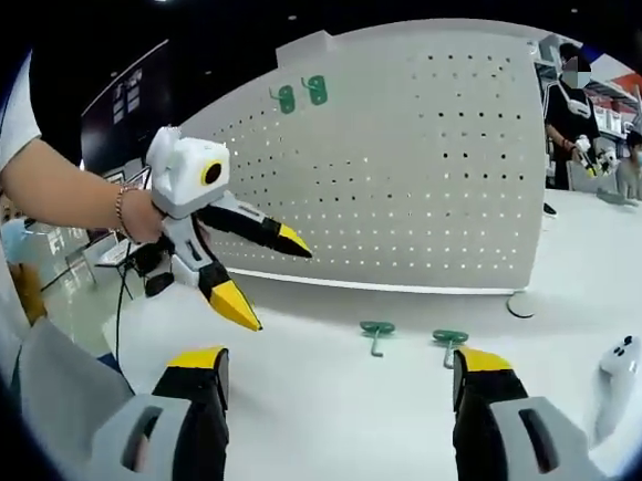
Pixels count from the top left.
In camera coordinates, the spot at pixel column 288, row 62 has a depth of 235cm.
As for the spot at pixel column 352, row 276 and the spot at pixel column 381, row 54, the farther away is the spot at pixel column 352, row 276.
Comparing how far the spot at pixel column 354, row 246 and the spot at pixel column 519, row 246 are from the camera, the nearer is the spot at pixel column 519, row 246.
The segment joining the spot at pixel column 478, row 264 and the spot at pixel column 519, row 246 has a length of 7cm.
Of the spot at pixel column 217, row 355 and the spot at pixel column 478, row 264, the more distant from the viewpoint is the spot at pixel column 478, row 264.
